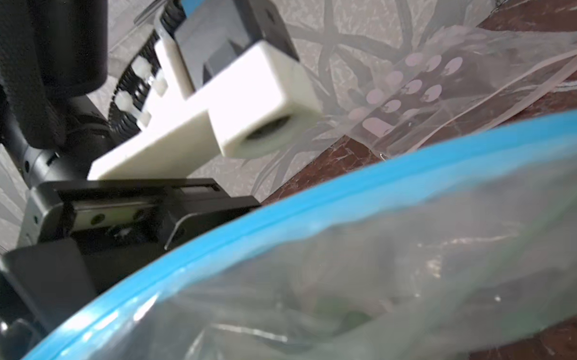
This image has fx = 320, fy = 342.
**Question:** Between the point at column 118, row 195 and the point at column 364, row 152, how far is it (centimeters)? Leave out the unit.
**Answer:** 46.0

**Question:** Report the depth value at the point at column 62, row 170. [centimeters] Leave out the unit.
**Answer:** 14.0

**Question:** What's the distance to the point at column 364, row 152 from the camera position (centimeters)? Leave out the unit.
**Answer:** 54.2

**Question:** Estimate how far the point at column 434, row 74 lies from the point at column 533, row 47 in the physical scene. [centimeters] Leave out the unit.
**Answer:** 10.5

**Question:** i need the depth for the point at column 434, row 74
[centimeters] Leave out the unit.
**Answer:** 53.8

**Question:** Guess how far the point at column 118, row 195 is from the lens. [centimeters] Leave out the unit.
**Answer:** 12.0

